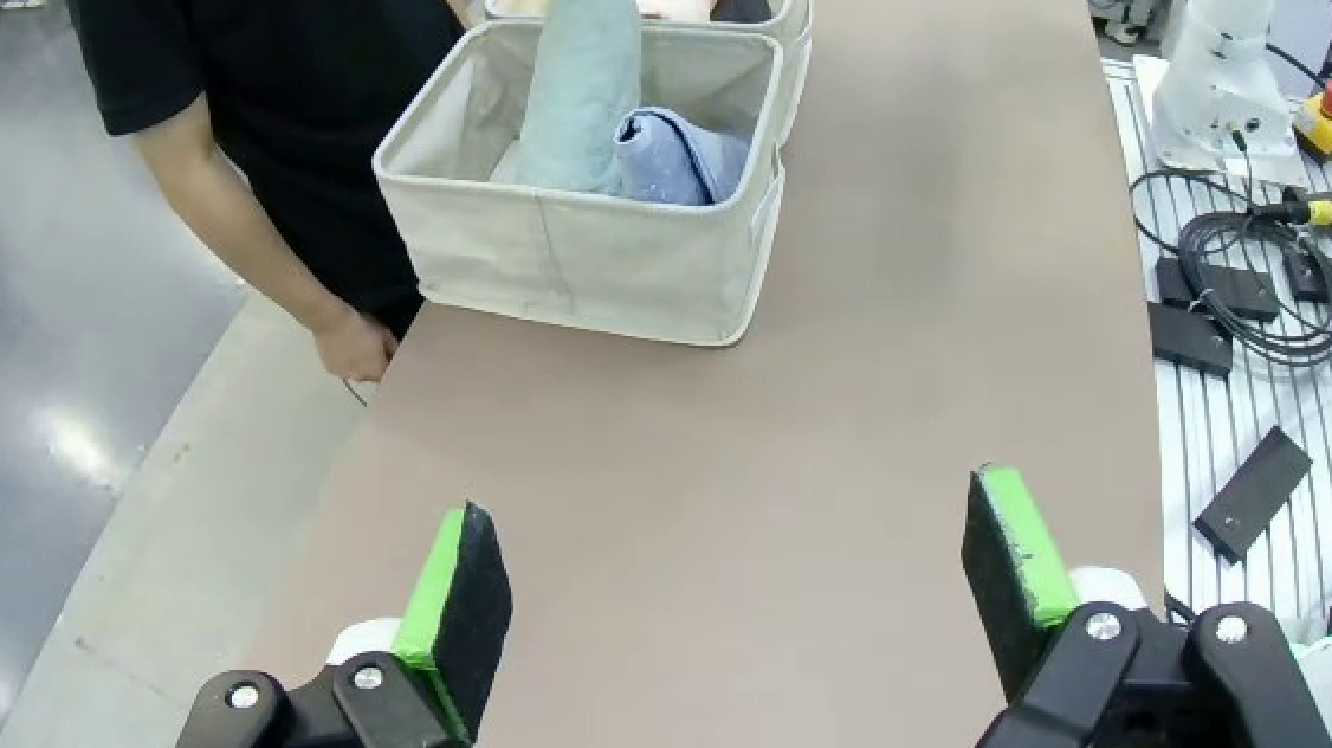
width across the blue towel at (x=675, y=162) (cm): 5.6
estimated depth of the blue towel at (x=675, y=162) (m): 0.562
